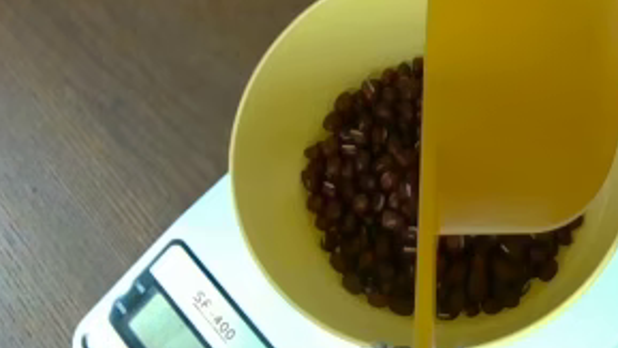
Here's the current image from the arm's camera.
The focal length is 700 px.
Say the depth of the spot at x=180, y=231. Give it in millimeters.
283 mm.

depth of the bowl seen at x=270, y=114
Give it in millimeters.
226 mm.

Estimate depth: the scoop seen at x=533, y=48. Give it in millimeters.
98 mm.

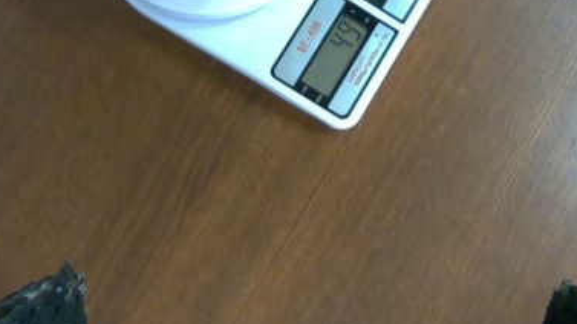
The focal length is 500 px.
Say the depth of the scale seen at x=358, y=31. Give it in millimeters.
308 mm.

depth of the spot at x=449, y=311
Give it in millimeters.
305 mm.

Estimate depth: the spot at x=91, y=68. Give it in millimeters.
336 mm.

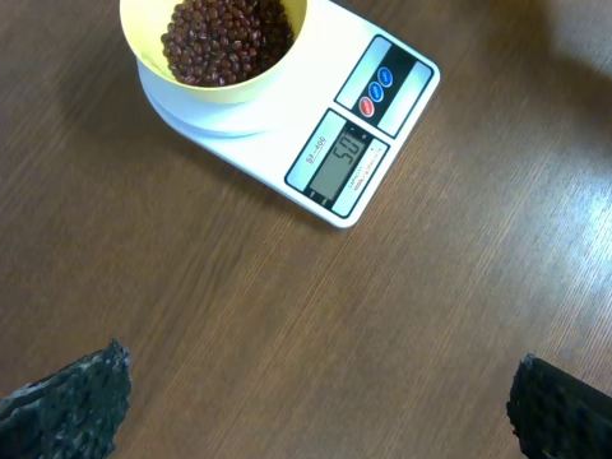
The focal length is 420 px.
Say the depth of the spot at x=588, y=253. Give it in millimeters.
310 mm.

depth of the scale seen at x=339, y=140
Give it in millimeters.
313 mm.

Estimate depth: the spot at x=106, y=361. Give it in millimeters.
88 mm.

